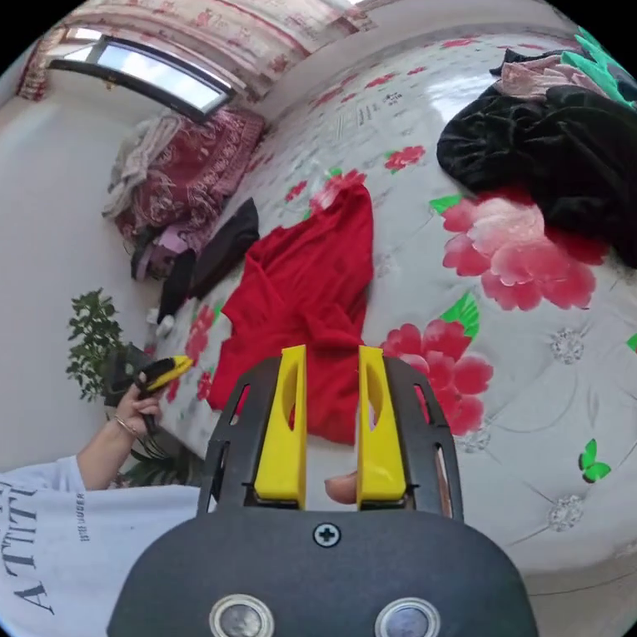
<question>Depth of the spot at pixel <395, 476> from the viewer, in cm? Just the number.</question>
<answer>5.5</answer>
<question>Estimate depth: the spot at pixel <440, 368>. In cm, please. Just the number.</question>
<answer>20.1</answer>
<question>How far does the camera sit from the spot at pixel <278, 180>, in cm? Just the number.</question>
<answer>72.1</answer>
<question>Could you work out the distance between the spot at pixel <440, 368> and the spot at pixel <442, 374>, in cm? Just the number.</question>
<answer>0.6</answer>
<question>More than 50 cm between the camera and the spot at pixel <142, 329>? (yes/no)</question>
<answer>Yes.</answer>
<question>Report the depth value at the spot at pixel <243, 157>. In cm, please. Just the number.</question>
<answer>119.2</answer>
